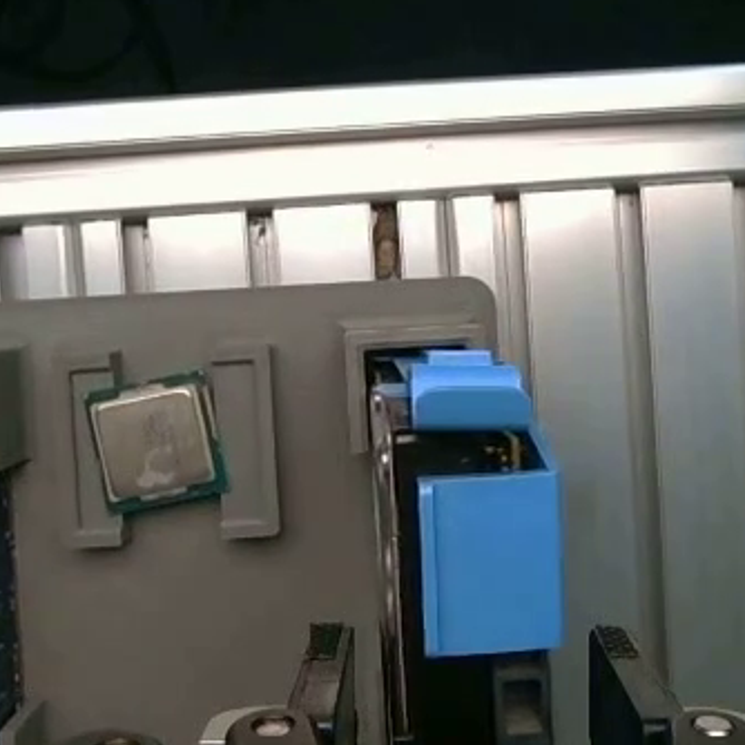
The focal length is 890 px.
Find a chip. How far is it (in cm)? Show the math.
Position in the image: (155, 429)
Endpoints: (146, 384), (169, 502)
Size in the image = √((169 - 146)² + (502 - 384)²) = 120 px
Actual size ≈ 3.6 cm
Distance from the camera = focal length · actual size / size in the image = 890 · 3.6 / 120 = 26.7 cm
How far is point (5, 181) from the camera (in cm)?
27.9
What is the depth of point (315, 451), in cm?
27.8
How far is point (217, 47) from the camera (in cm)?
107.6
